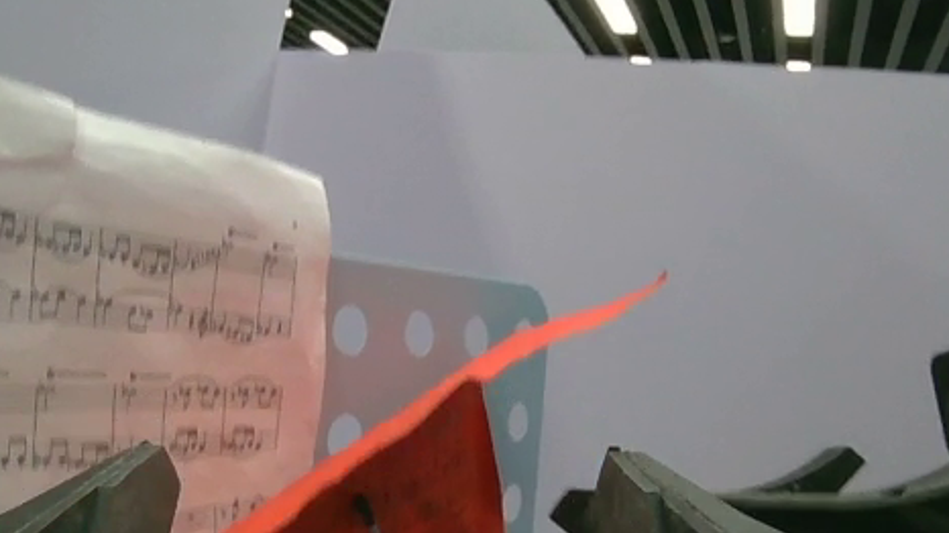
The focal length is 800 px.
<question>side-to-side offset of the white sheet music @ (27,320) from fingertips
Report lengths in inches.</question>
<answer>left: 3.8 inches</answer>
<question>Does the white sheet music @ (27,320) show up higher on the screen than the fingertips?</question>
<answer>yes</answer>
